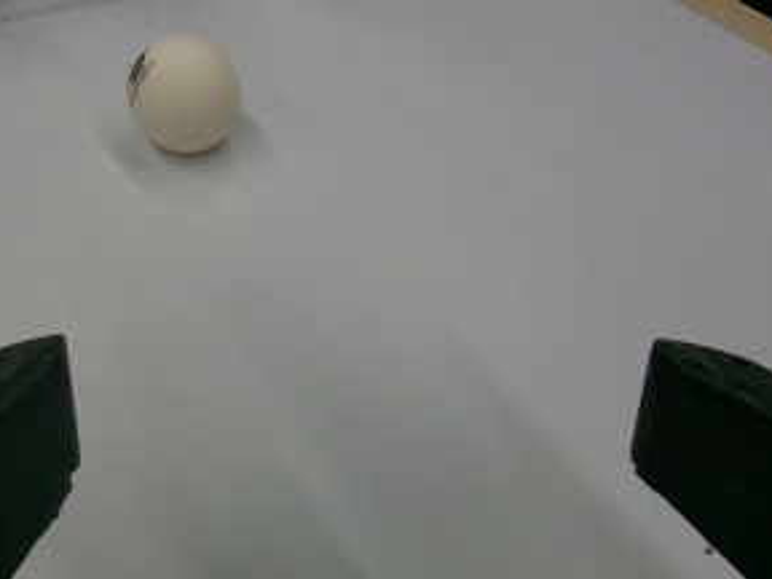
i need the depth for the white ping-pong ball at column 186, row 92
Estimated at 19.4 cm.

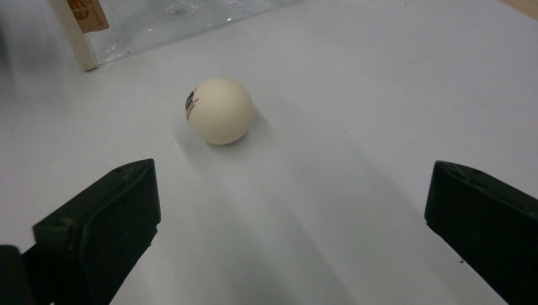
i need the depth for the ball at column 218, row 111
Estimated at 14.8 cm.

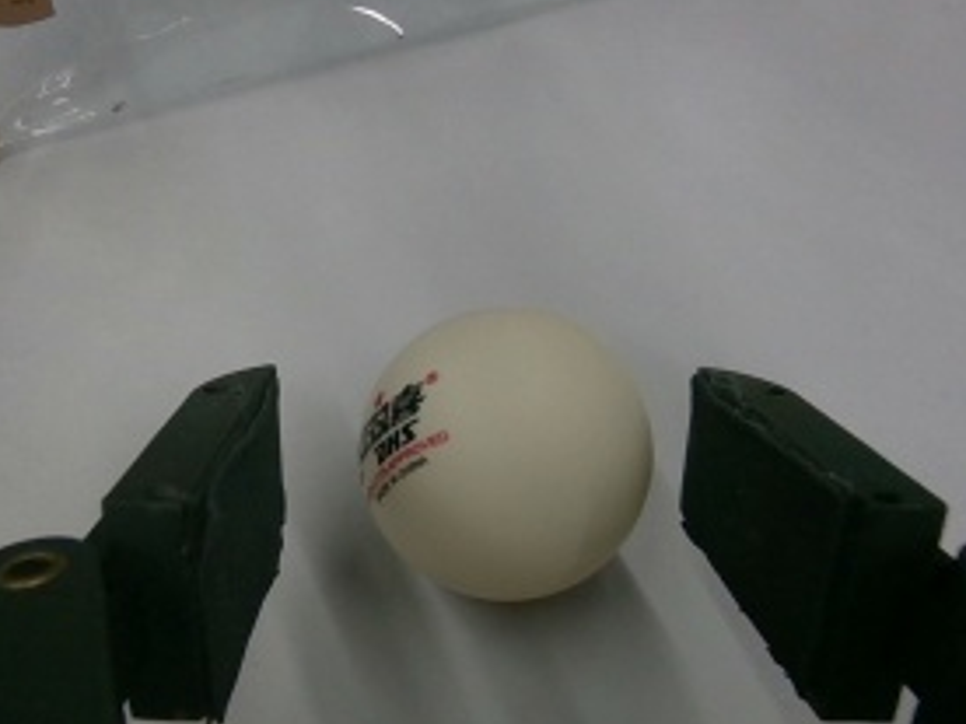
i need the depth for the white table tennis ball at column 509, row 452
Estimated at 8.8 cm.

